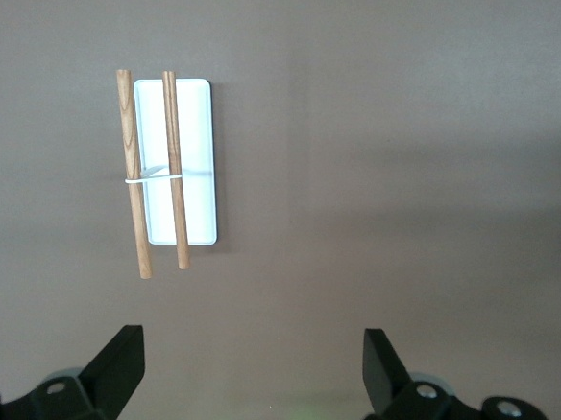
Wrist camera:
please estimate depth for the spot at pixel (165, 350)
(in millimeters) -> The depth is 621 mm.
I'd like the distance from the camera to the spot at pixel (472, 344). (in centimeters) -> Close to 59.8 cm.
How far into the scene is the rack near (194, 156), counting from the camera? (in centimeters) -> 53.3 cm from the camera.
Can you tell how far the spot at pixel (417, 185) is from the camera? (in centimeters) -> Depth: 53.7 cm.
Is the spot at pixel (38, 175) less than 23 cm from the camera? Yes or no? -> no
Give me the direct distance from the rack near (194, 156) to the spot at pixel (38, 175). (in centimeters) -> Close to 24.3 cm.
